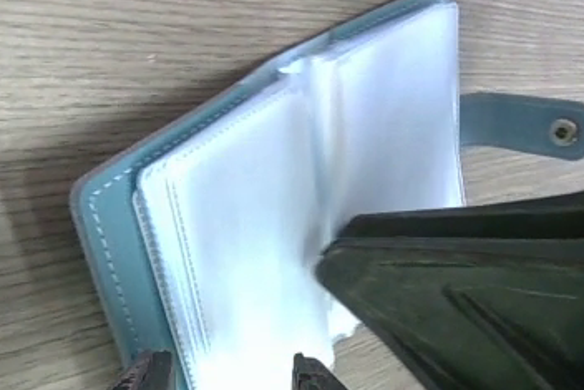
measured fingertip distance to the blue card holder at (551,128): 6.3 inches
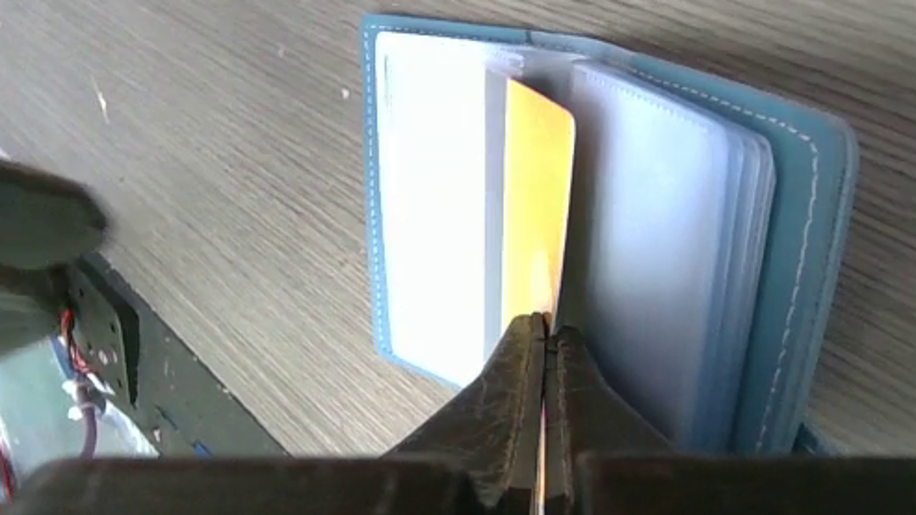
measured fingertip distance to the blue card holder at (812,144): 2.6 inches
